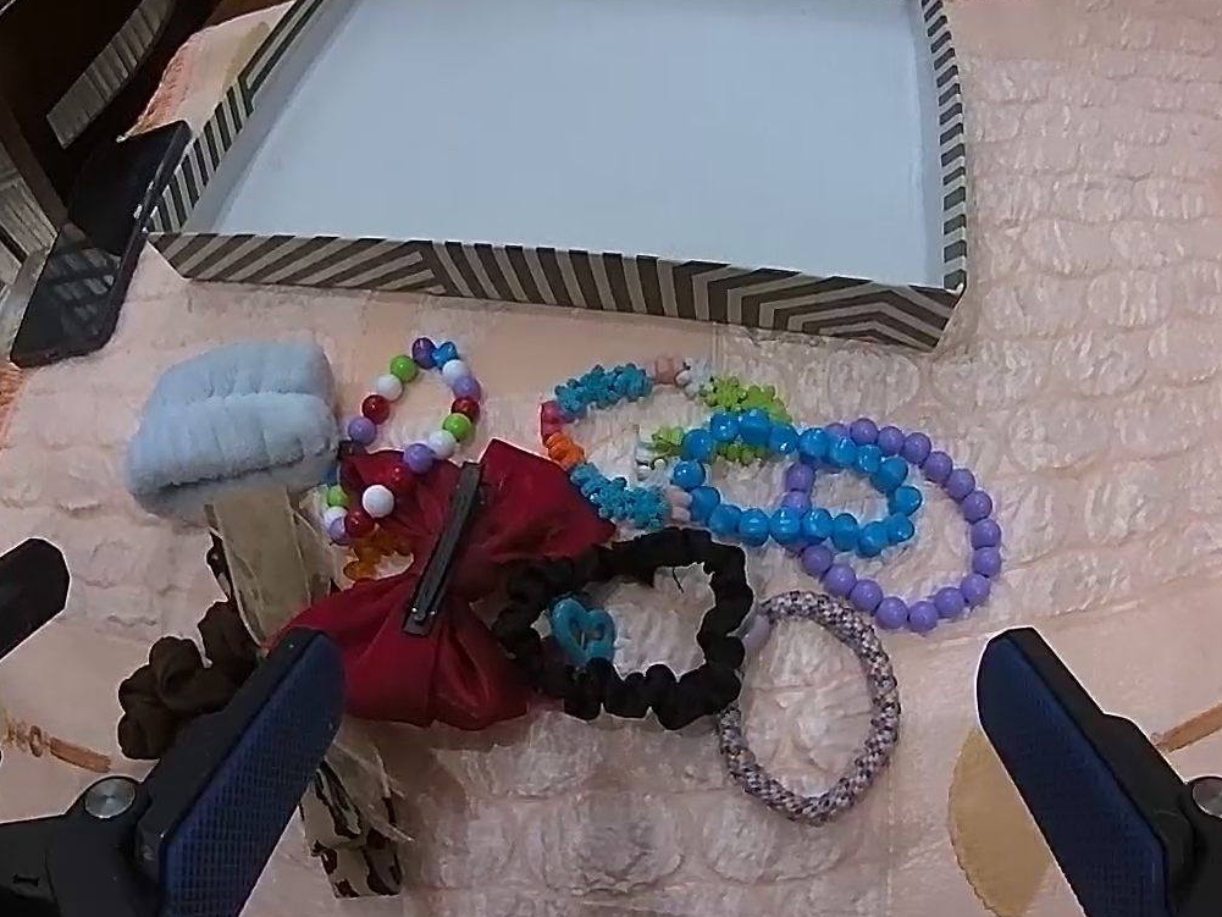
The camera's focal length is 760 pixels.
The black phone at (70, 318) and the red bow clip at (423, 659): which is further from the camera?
the black phone
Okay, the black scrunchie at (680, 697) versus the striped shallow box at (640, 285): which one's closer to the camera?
the black scrunchie
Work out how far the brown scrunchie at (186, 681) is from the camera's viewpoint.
19cm
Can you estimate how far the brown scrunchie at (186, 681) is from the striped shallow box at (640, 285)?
19cm
